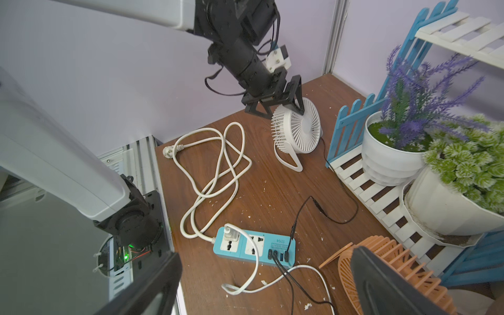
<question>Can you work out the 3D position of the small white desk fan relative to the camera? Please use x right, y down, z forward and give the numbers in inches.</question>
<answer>(3.8, -2.4, 16.4)</answer>
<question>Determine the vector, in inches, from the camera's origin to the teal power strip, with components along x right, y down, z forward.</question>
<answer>(-1.7, 6.5, 13.4)</answer>
